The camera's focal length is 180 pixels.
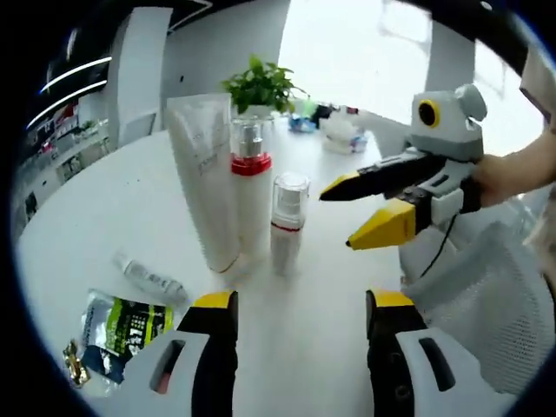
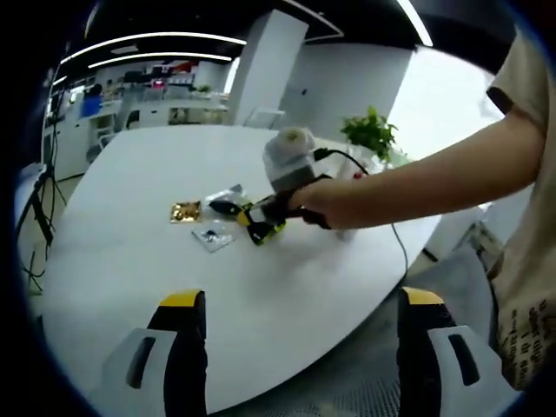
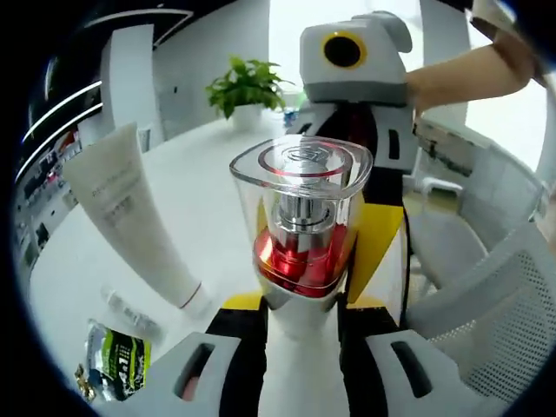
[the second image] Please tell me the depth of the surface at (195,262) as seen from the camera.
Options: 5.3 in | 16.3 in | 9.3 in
9.3 in
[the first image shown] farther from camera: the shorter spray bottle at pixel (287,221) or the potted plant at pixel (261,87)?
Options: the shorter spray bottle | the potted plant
the potted plant
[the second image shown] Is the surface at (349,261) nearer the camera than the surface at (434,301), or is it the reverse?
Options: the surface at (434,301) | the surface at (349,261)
the surface at (434,301)
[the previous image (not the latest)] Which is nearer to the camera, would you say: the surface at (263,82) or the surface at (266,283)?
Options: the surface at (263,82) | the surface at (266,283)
the surface at (266,283)
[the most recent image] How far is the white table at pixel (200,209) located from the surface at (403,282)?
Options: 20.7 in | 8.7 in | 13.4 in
13.4 in
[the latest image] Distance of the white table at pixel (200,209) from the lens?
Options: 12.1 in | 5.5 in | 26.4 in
12.1 in
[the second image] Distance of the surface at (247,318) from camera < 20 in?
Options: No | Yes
Yes
